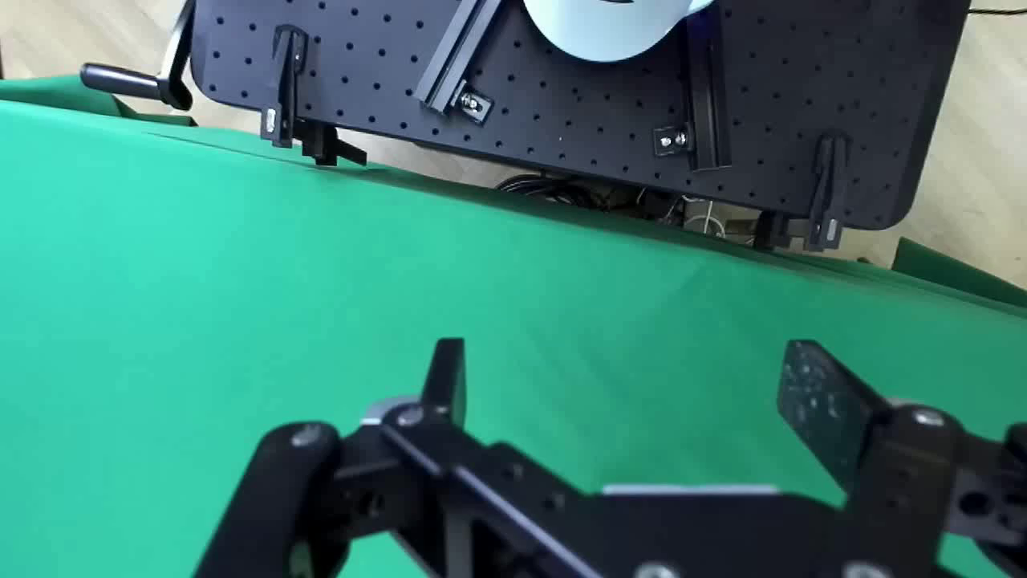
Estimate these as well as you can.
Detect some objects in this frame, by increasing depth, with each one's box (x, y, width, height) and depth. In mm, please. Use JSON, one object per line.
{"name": "black clamp", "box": [413, 0, 89, 124], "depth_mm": 519}
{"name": "black perforated board", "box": [192, 0, 776, 229], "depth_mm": 532}
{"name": "black clamp", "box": [260, 25, 107, 141], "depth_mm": 533}
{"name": "black clamp", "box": [753, 132, 97, 120], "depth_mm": 536}
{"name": "black clamp", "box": [79, 0, 116, 111], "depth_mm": 554}

